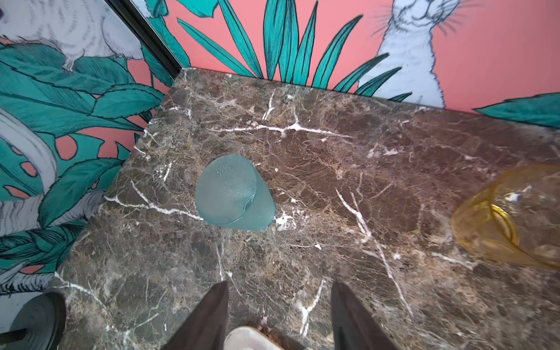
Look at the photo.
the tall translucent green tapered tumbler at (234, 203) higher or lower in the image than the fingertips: Higher
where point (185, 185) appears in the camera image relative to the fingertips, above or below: Above
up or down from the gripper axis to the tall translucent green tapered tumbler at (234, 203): Down
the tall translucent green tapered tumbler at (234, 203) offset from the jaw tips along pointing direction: 0.122 metres
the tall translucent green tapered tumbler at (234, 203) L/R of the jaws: Left
